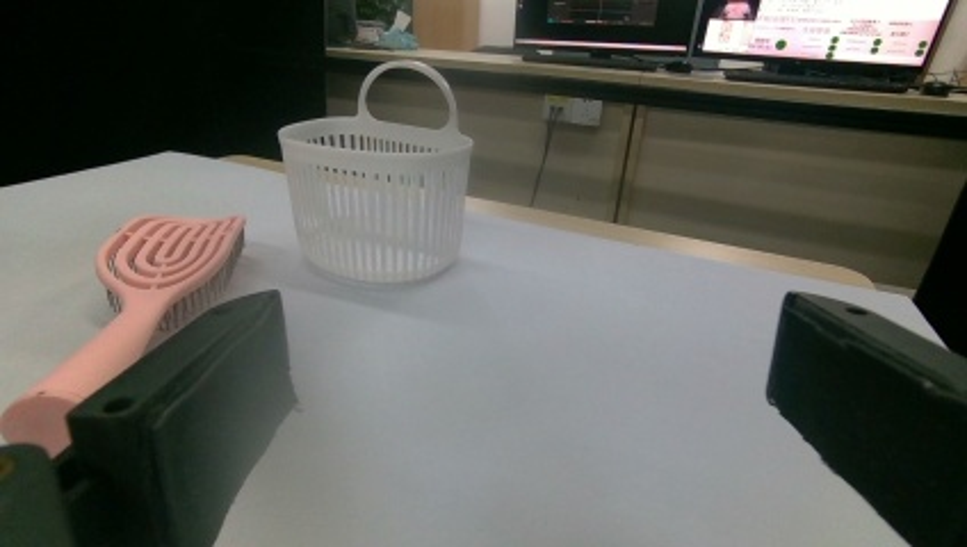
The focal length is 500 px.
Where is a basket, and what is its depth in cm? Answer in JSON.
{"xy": [377, 172], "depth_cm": 30.7}
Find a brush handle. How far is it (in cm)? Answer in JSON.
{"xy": [35, 415], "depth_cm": 18.5}
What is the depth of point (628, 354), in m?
0.29
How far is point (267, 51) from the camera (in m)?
1.30
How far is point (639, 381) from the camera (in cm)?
26.6
